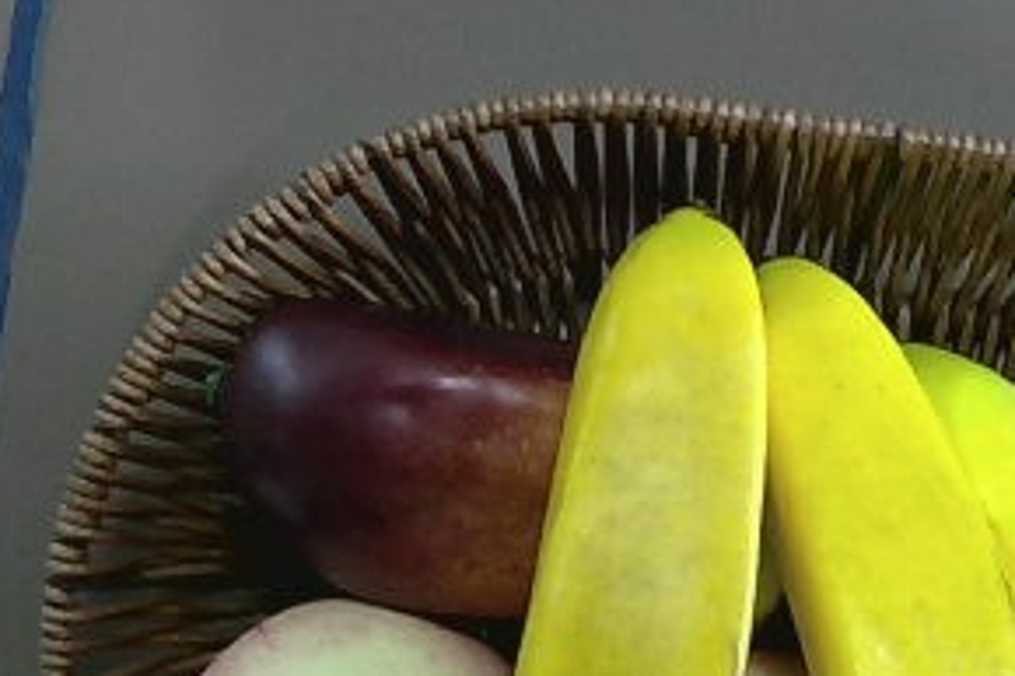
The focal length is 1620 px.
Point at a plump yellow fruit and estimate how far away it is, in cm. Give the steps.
Location: (635, 639)
Endpoints: (526, 627), (739, 665)
Size in the image = √((739 − 526)² + (665 − 627)²) = 216 px
Real size ≈ 3.6 cm
Distance = focal length × real size / size in the image = 1620 × 3.6 / 216 = 27.0 cm
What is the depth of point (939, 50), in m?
0.374
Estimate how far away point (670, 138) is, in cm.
33.6
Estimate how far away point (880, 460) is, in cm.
29.9
